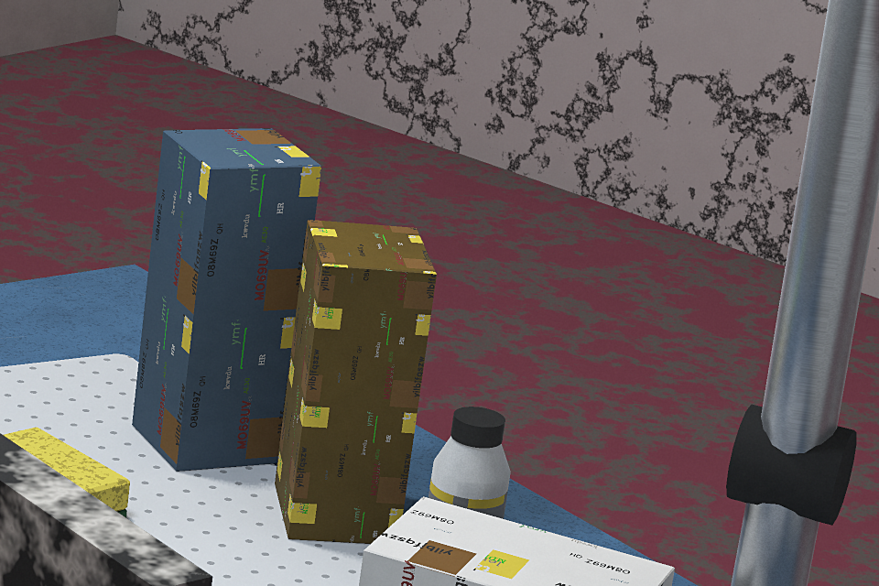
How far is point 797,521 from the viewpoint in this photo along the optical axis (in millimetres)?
1568

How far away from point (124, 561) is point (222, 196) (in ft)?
2.992

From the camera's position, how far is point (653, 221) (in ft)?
17.344

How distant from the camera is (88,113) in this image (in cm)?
544.0

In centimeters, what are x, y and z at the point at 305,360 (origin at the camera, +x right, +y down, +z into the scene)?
(-7.9, 3.9, 173.6)

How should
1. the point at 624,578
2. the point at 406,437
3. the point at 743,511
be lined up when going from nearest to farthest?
the point at 624,578 < the point at 406,437 < the point at 743,511

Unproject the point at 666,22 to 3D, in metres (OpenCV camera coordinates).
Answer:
(0.397, -0.474, 5.192)

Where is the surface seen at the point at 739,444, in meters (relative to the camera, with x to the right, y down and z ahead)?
(0.158, 0.080, 1.560)

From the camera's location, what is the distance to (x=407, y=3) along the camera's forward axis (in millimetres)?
5520

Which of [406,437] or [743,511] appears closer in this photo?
[406,437]

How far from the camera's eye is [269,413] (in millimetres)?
1842

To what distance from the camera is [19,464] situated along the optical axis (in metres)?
0.924

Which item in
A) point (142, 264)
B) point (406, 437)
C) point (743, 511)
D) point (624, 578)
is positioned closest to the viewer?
point (624, 578)

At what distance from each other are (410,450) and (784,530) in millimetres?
268

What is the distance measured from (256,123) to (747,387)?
1.349 meters

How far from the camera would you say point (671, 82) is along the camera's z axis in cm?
520.9

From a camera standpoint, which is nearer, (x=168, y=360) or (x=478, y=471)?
(x=478, y=471)

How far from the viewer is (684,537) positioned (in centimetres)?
399.0

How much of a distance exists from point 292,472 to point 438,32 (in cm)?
378.4

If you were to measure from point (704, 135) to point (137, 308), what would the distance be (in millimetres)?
3189

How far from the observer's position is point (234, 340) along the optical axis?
1.811 m

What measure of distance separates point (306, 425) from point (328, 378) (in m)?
0.032

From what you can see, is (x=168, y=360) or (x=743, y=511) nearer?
(x=168, y=360)
